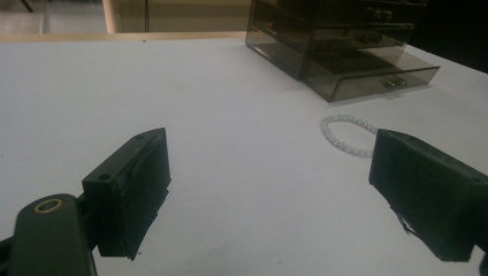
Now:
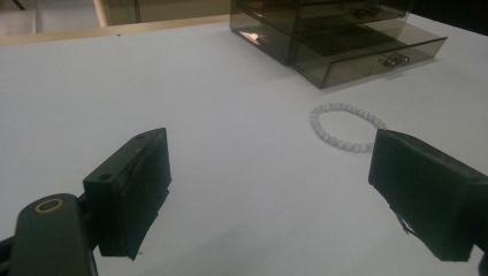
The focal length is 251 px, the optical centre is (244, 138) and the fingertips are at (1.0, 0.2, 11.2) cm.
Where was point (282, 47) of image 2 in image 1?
[295, 64]
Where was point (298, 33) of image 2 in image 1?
[310, 52]
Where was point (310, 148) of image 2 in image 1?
[321, 151]
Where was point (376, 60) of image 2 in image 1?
[378, 81]
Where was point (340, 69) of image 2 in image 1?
[347, 86]
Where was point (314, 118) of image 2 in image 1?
[325, 125]
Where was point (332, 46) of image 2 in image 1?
[339, 66]
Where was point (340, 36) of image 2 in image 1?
[345, 58]
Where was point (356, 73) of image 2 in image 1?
[360, 90]
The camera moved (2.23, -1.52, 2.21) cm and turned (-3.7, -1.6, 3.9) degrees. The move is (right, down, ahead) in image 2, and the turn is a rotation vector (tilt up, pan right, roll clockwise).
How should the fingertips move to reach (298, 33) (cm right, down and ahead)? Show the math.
Match in image 1: (310, 52)
Lens distortion: small, but the parallax is too slight for a reliable depth
Estimated depth ≈ 27.5 cm
Right of the camera = (x - centre x) · depth / focal length = (298 - 244) · 27.5 / 251 = 5.9 cm
Down from the camera = (y - centre y) · depth / focal length = (33 - 138) · 27.5 / 251 = -11.5 cm
Offset = (right, down, depth) - fingertips = (5.9, -11.5, 27.5) - (1.0, 0.2, 11.2) = (4.9, -11.7, 16.3) cm
Between the fingers? no
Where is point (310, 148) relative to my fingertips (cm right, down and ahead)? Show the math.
Match in image 1: (321, 151)
Lens distortion: small
Without the rotation = (321, 151) rotated by (3.7, 1.6, -3.9) degrees = (329, 129)
Parallax in x = 329 - 310 = 19 px
Pixels from centre = 329 - 244 = 85 px
Depth = (focal length · move right - pixels from centre · move ahead) / parallax = (251 · 2.23 - 85 · 2.21) / 19 = (559.73 - 187.85) / 19 = 371.88 / 19 = 19.6 cm
Right of the camera = (x - centre x) · depth / focal length = (310 - 244) · 19.6 / 251 = 5.2 cm
Down from the camera = (y - centre y) · depth / focal length = (148 - 138) · 19.6 / 251 = 0.8 cm
Offset = (right, down, depth) - fingertips = (5.2, 0.8, 19.6) - (1.0, 0.2, 11.2) = (4.2, 0.6, 8.4) cm
Between the fingers? no
